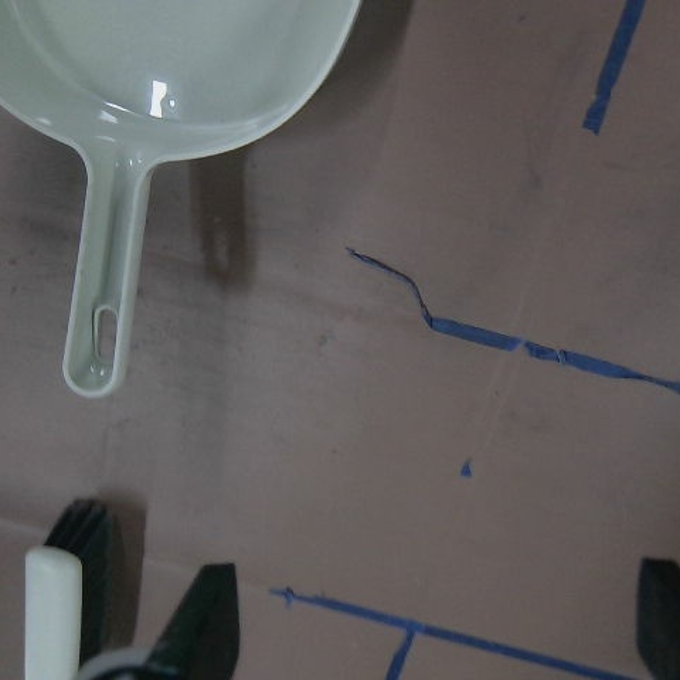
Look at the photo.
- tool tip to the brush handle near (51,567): 37.9 cm.
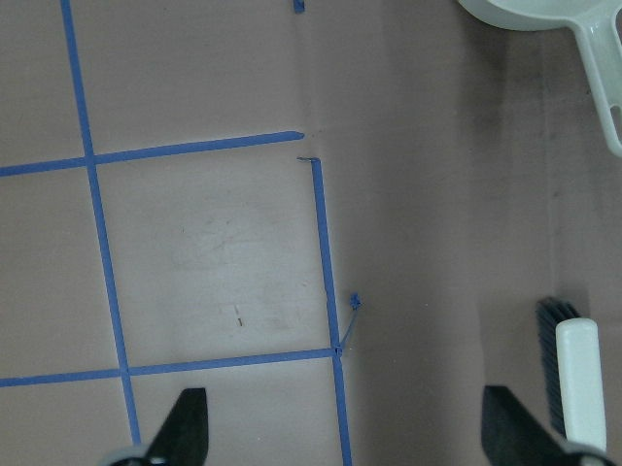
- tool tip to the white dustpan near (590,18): 42.6 cm.
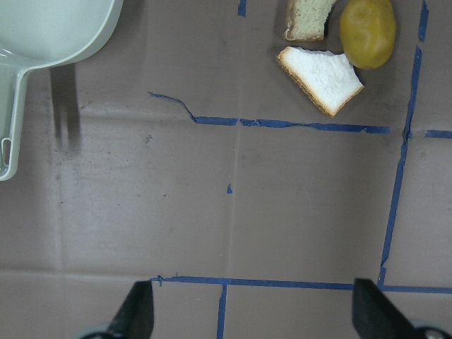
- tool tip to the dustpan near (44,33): 43.1 cm.
